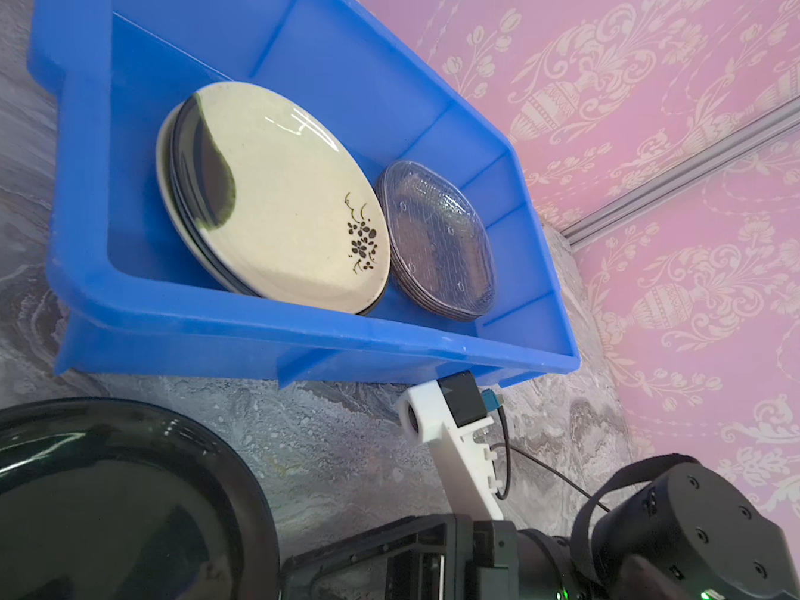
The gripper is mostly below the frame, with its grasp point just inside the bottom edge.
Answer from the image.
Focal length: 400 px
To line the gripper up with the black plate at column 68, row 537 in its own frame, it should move 13.6 centimetres left and 4.1 centimetres down.
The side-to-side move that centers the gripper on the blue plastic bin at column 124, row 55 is 18.3 centimetres left.
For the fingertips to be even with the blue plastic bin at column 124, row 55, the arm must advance 23.3 centimetres.
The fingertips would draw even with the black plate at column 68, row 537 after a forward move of 4.5 centimetres.
